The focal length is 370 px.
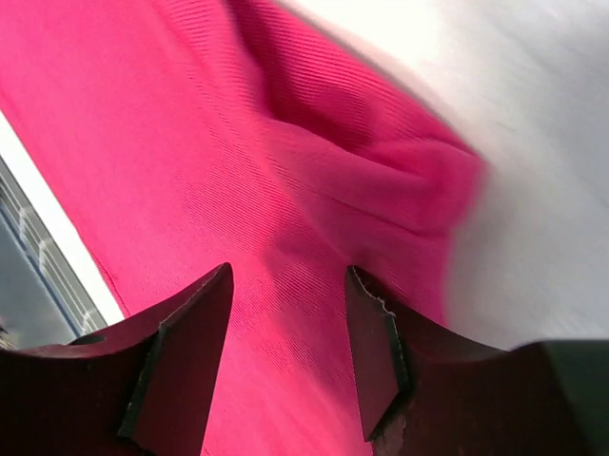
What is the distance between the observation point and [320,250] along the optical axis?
14.5 cm

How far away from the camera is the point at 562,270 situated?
103 mm

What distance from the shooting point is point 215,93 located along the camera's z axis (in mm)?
150

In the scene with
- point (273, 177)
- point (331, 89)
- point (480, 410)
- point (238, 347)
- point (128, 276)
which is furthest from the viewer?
point (128, 276)

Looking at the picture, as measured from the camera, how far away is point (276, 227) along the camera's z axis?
0.153 m

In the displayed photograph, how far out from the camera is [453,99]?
106mm

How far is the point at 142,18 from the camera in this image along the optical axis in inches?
6.57

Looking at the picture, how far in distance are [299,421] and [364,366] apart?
101mm

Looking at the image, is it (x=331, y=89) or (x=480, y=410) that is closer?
(x=480, y=410)

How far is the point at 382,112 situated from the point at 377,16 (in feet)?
0.093

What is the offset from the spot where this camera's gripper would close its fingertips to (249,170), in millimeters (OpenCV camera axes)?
(-16, -43, 4)

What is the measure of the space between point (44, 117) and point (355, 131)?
0.272 m

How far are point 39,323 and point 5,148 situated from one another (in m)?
0.281

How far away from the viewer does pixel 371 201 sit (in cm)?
12.0

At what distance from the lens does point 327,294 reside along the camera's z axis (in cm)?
15.1

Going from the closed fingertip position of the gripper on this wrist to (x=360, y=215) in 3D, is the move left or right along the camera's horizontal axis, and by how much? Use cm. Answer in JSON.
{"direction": "right", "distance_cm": 2.5}

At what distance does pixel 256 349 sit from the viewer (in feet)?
0.623

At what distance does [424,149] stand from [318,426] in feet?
0.463

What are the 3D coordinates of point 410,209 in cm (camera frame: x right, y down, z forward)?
(3.3, -0.8, 11.6)

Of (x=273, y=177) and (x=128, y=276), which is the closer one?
(x=273, y=177)

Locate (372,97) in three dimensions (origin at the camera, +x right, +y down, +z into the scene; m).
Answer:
(0.021, -0.042, 0.114)

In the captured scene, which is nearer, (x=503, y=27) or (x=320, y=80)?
(x=503, y=27)

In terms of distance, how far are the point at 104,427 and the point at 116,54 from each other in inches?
7.41

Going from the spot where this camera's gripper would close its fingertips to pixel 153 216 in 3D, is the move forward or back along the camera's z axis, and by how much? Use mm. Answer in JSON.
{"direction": "forward", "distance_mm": 67}

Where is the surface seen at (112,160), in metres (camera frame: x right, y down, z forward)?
(-0.118, -0.045, 0.227)

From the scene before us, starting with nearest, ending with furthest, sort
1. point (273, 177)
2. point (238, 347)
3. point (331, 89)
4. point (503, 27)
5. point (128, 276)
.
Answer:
point (503, 27) → point (331, 89) → point (273, 177) → point (238, 347) → point (128, 276)

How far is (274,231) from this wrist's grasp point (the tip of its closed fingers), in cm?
1.9
